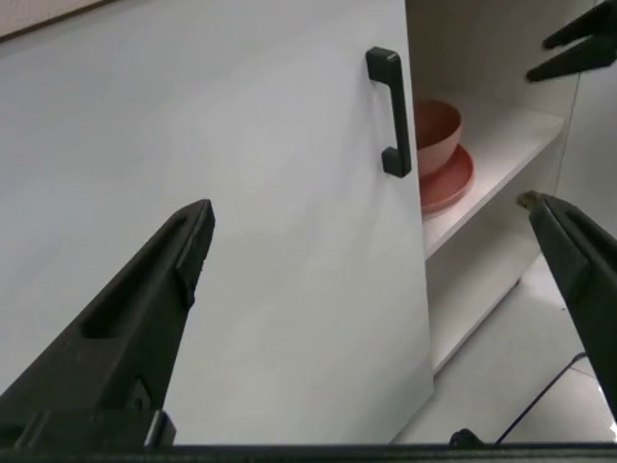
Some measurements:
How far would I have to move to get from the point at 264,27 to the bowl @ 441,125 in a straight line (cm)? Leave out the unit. 40.5
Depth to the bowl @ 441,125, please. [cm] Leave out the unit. 57.3
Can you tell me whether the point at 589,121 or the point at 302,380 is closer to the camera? point at 302,380
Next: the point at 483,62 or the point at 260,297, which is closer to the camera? point at 260,297
